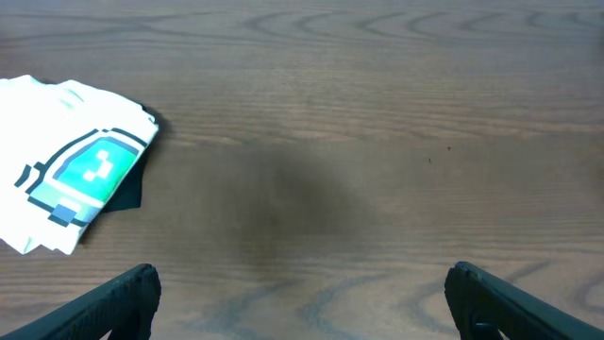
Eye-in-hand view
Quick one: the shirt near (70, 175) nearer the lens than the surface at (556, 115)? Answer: yes
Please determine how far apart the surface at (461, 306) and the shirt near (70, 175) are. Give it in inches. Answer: 14.3 inches
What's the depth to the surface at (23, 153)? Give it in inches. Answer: 12.2 inches
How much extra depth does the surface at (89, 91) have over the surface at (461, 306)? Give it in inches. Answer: 11.6 inches
